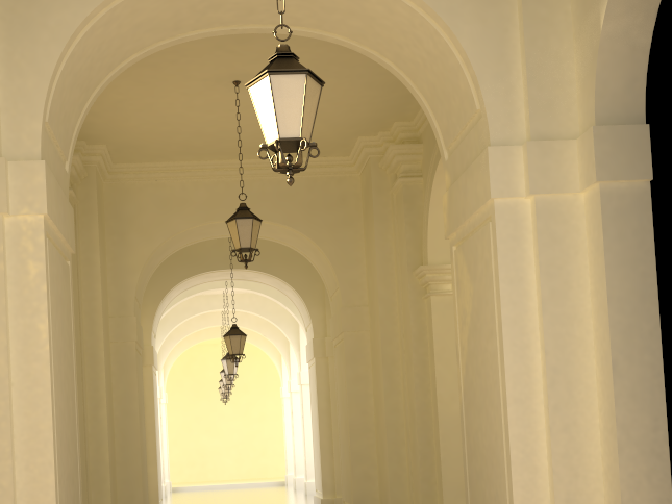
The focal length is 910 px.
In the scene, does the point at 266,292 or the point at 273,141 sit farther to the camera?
the point at 266,292

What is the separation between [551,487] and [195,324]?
87.3 feet

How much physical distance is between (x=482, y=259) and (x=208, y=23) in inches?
133

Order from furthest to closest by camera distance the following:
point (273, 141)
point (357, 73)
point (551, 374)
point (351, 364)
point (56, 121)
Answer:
point (351, 364) > point (357, 73) > point (56, 121) > point (551, 374) > point (273, 141)

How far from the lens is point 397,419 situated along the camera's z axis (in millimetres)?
14697

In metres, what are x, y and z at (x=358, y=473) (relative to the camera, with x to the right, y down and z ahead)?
(0.41, 3.79, 15.42)

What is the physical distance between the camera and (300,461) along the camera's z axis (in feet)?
106

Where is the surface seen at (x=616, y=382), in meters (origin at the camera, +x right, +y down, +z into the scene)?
(2.14, 1.00, 7.07)

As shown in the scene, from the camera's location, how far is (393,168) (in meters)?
15.1

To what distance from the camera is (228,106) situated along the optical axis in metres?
13.7

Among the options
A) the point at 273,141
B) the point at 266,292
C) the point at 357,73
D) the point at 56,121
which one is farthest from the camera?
the point at 266,292

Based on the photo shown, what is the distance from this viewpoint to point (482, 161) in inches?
309

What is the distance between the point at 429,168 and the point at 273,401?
2937cm

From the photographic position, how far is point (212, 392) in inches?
1635

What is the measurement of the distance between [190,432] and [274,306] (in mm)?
13976

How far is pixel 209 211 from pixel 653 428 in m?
10.3

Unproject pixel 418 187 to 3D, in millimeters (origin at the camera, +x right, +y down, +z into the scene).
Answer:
(1272, -966, 14742)

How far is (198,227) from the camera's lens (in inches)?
638

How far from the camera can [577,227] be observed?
7.61 m

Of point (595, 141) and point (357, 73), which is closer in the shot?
point (595, 141)

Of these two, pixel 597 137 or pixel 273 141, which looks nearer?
pixel 273 141

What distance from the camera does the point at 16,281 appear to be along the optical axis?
7.01m

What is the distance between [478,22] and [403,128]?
6.92 meters
